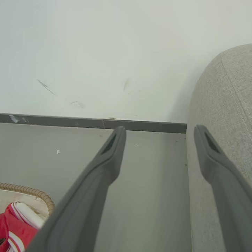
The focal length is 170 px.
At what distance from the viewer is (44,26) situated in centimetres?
42.6

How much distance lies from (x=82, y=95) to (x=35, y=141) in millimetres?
237

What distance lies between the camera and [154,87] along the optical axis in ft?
1.51

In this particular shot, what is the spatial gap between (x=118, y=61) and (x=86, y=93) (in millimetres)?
147

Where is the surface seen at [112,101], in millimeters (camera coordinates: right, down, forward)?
(-36, -72, 530)

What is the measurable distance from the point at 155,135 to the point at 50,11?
40.8 centimetres

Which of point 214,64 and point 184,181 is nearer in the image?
point 214,64

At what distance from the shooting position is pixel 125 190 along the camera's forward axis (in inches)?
17.65

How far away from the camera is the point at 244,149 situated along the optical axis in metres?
0.15

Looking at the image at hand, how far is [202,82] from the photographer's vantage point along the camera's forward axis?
1.000 feet

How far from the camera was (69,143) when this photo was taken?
59.7 centimetres

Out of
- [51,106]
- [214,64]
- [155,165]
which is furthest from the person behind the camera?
[51,106]

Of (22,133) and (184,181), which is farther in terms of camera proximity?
(22,133)

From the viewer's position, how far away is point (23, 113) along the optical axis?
65.8 cm

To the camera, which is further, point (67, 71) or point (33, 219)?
point (67, 71)

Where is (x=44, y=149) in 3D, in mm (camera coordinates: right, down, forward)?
(-257, 75, 585)

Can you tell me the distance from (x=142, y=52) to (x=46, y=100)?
35.1 centimetres

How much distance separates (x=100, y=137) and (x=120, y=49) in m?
0.29

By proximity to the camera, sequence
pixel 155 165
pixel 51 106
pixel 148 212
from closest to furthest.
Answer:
1. pixel 148 212
2. pixel 155 165
3. pixel 51 106

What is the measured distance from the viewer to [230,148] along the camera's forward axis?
16.4 cm

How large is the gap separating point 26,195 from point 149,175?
283 millimetres

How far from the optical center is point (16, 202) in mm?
331

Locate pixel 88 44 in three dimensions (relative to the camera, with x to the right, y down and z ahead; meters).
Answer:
(-0.084, -0.188, 0.429)
